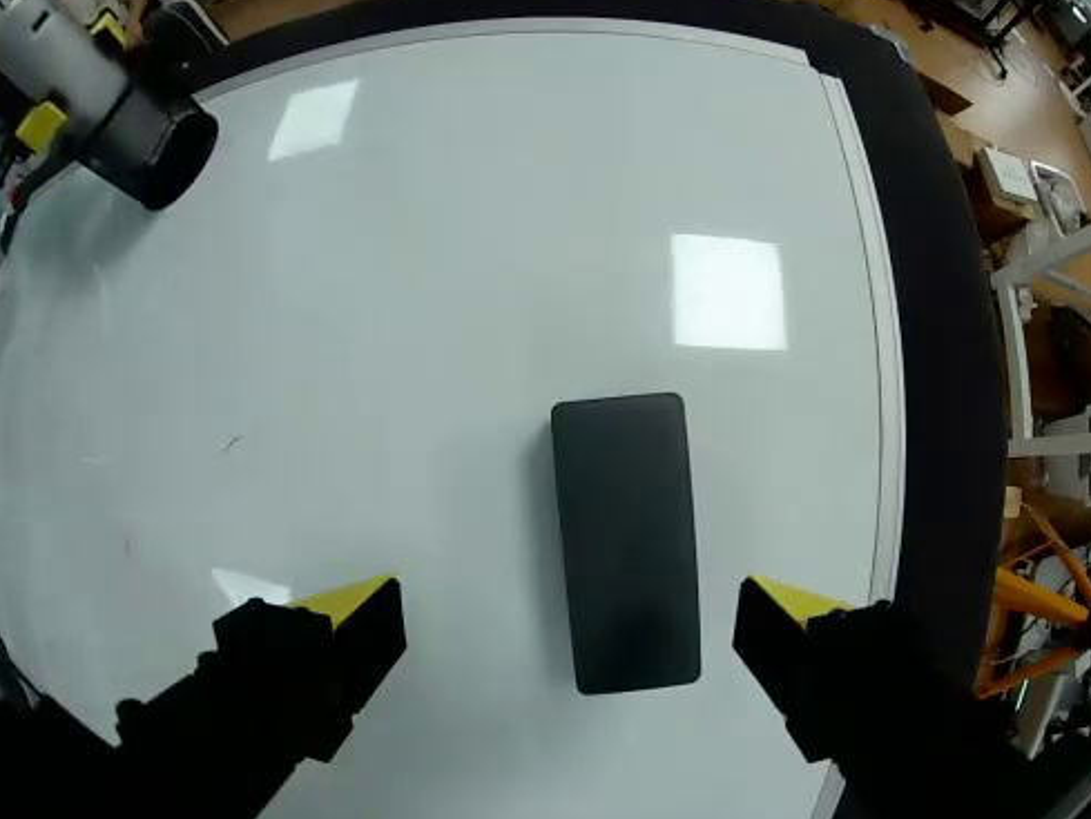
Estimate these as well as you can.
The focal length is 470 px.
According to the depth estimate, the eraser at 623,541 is 15.2 cm from the camera.
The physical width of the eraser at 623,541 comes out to 4.5 cm.
